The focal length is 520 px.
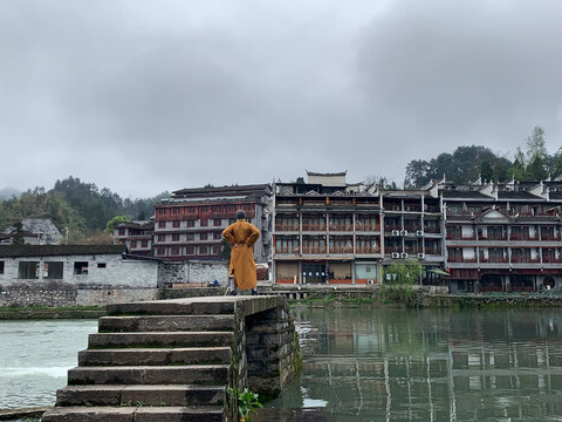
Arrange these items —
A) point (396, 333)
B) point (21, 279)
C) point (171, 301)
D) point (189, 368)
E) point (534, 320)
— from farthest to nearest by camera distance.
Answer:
point (21, 279) > point (534, 320) > point (396, 333) > point (171, 301) > point (189, 368)

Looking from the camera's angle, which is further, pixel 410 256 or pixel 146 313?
pixel 410 256

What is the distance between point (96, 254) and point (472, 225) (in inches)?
1611

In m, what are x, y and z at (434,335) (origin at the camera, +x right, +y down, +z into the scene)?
(7.28, 5.90, 24.37)

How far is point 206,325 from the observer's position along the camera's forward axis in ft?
24.4

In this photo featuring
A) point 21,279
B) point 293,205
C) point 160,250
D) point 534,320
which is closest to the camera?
point 534,320

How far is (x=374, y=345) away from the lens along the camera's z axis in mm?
20990

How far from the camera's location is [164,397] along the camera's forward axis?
20.7 ft

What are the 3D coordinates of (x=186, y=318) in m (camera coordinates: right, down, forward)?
(-1.37, 1.56, 7.50)

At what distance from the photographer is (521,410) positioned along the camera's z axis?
1017 centimetres

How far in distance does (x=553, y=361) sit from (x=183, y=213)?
6531 centimetres

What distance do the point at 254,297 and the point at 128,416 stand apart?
14.8ft

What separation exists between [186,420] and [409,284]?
1847 inches

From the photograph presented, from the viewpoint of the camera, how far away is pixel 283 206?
192ft

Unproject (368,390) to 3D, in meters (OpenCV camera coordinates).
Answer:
(2.06, 4.24, 12.16)

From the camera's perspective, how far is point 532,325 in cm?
2985

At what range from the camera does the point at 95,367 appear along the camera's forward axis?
686cm

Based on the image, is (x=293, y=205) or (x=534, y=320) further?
(x=293, y=205)

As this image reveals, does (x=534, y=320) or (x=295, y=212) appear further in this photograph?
(x=295, y=212)

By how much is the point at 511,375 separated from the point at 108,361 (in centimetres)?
1129

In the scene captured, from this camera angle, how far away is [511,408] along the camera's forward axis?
10374 mm

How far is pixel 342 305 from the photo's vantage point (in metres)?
49.2

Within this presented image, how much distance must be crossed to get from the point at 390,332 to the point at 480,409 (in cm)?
1631
